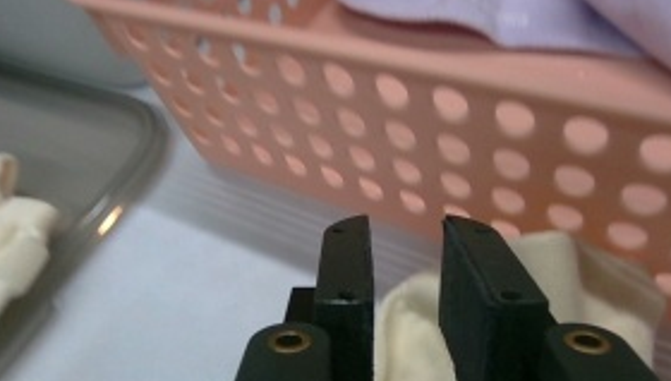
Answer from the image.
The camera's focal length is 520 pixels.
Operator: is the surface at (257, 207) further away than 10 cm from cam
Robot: Yes
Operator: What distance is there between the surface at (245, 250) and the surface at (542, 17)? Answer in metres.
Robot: 0.160 m
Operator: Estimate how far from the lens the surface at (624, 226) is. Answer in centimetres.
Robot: 12.0 cm
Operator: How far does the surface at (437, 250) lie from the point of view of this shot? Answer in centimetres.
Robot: 17.5 cm
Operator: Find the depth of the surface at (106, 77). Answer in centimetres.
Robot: 26.6 cm
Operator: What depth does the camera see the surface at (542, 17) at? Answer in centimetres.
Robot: 22.6 cm
